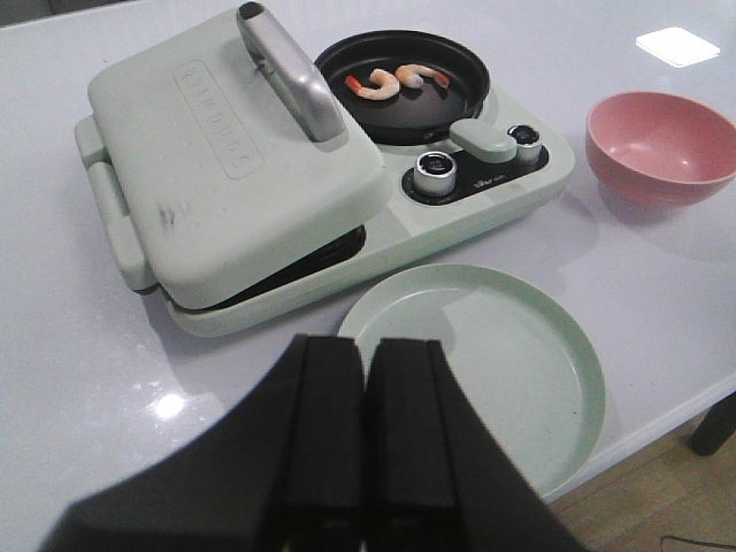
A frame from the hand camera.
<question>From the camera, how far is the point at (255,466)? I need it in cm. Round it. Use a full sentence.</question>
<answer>Relative to the camera, the point at (255,466) sits at a depth of 7 cm.</answer>
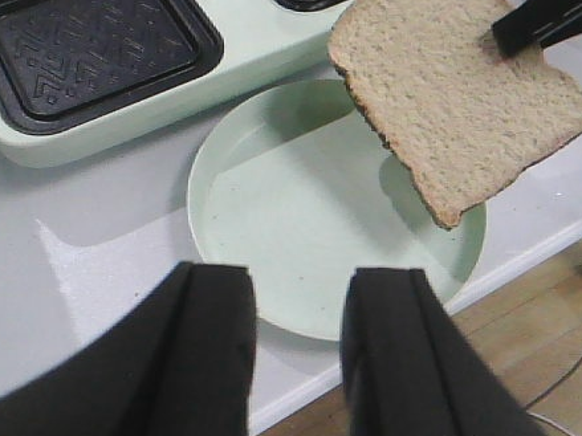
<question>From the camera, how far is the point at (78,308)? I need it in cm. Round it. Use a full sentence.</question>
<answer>Relative to the camera, the point at (78,308) sits at a depth of 38 cm.</answer>
